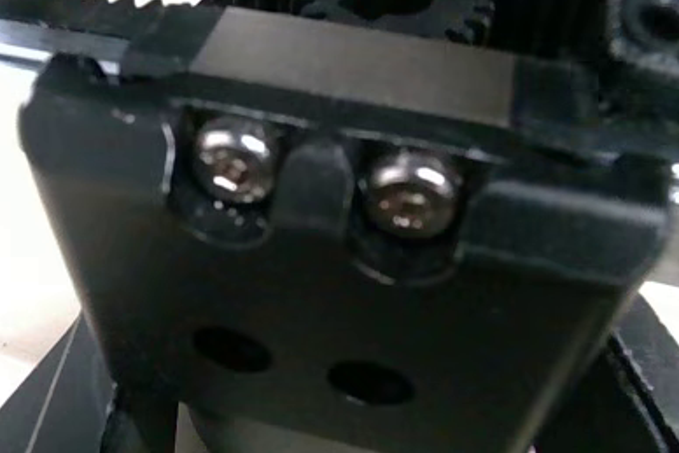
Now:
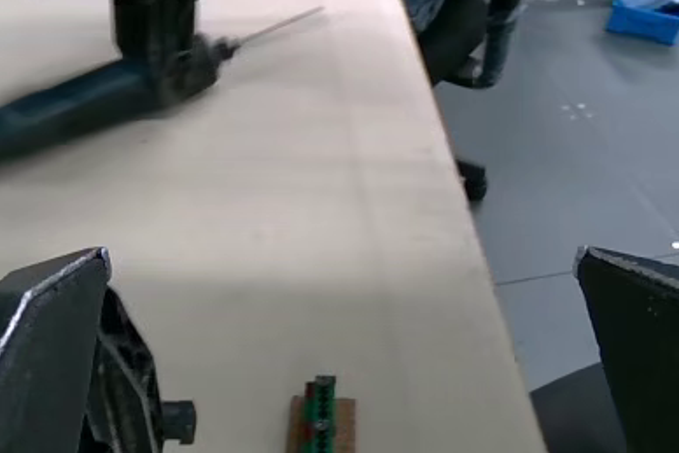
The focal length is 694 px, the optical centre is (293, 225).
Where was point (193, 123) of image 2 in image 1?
out of view
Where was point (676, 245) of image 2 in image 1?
out of view
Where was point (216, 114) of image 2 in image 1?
out of view
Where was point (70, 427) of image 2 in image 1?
on the gripper
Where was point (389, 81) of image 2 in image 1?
out of view
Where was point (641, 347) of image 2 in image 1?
on the gripper
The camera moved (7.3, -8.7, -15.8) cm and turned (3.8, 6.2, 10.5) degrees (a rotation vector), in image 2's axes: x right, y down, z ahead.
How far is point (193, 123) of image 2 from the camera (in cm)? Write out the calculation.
Match in image 1: out of view, so can't triangulate
Depth ≈ 42.9 cm
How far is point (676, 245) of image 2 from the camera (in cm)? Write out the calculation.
Match in image 1: out of view, so can't triangulate
Depth ≈ 122.2 cm
